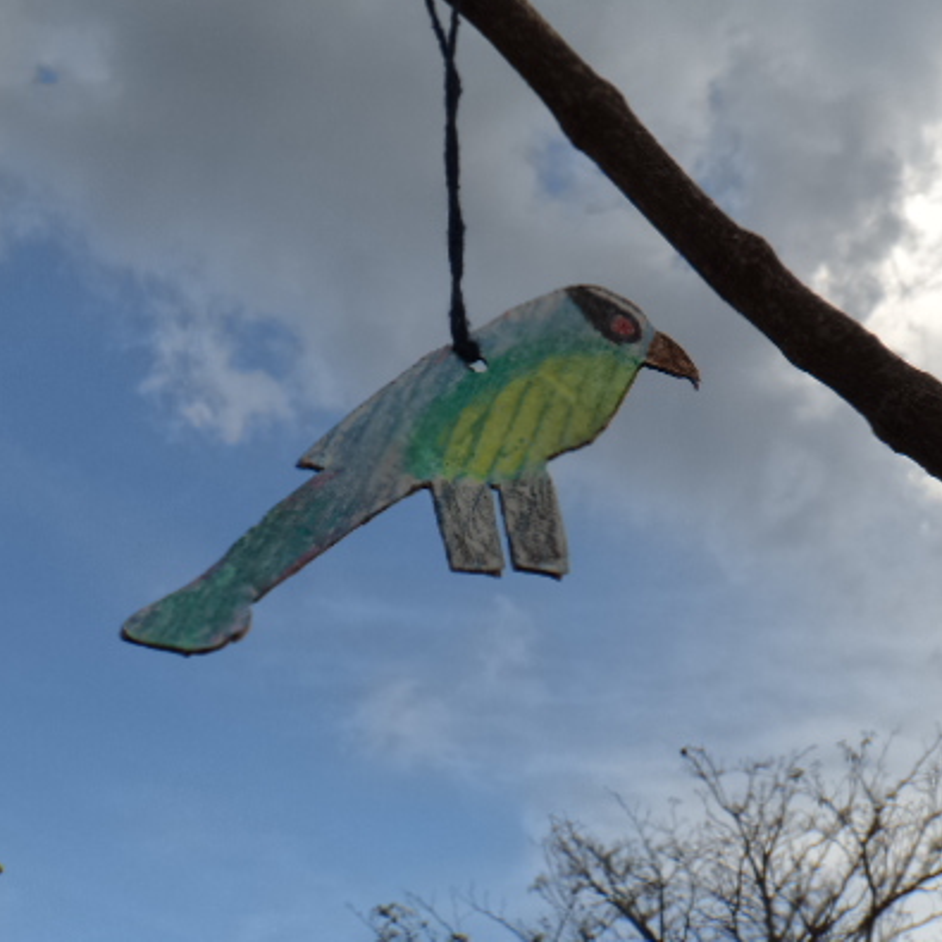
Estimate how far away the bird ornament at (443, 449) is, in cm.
42.6
